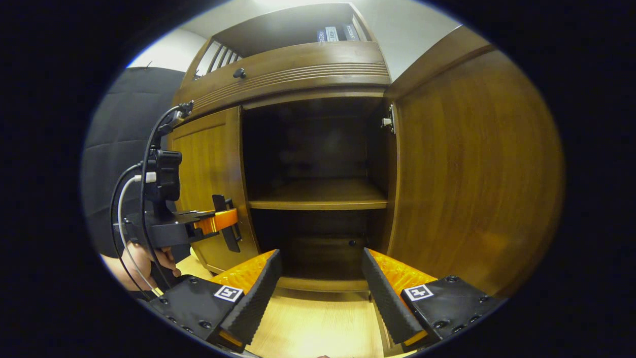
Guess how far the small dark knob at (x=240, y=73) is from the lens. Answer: 23.5 cm.
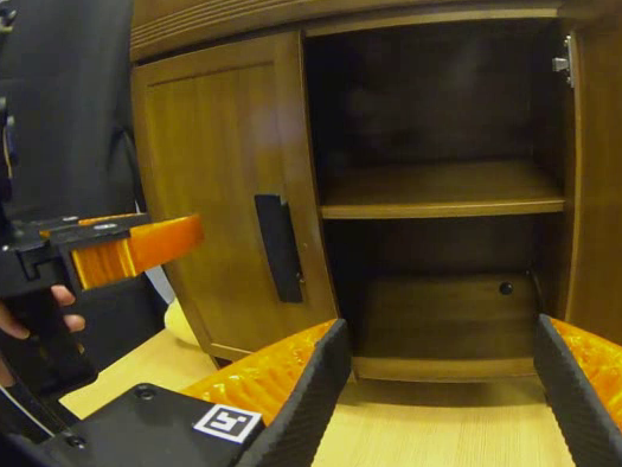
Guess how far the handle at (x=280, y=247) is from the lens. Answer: 43.2 cm.
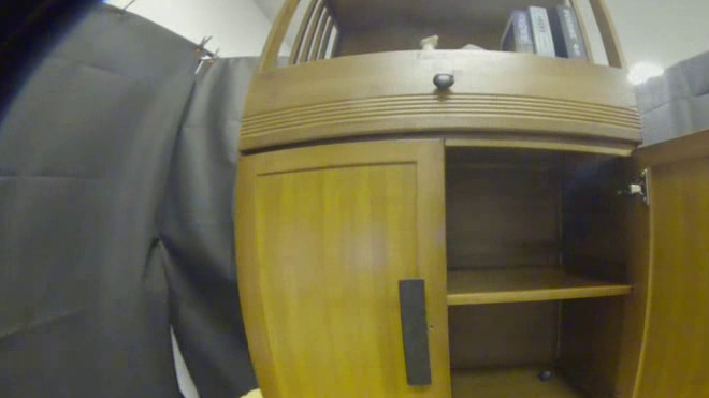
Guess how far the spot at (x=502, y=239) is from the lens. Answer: 74.2 cm.
